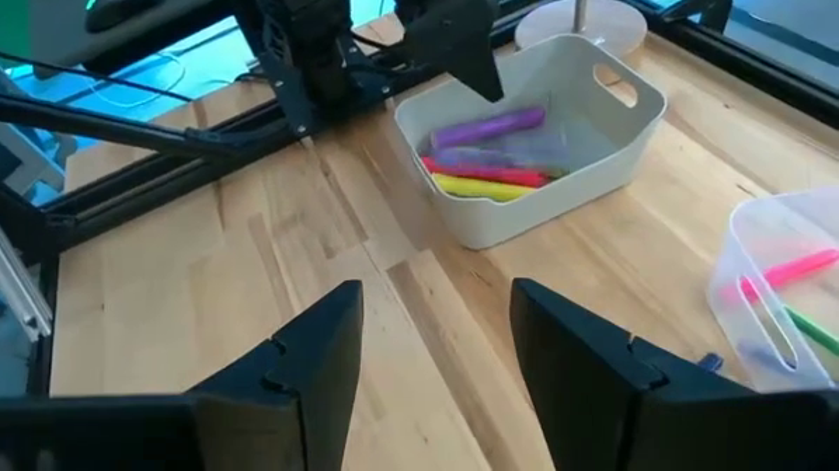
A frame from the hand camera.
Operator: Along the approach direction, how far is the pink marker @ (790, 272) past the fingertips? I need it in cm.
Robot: 19.4 cm
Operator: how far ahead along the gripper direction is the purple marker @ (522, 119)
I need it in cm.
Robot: 36.6 cm
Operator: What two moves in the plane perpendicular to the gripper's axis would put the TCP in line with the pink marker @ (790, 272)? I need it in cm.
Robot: Right by 27.2 cm, down by 9.4 cm
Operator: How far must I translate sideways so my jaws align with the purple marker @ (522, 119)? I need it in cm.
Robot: Right by 11.5 cm
